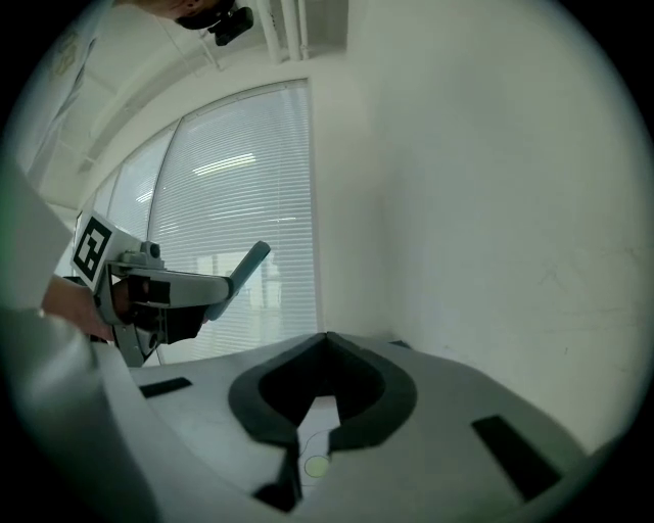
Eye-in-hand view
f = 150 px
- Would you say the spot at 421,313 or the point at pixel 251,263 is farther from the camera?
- the spot at 421,313
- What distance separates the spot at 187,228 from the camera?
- 24.1 inches
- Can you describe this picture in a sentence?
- A fisheye view from a gripper shows its dark jaws near a pale surface, with another hand-held gripper device on the left, a window with closed blinds and a plain white wall.
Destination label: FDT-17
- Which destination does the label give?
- The label gives the destination FDT-17.
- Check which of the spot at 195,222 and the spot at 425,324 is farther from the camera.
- the spot at 195,222
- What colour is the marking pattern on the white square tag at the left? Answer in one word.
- Black
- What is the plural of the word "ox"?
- Oxen
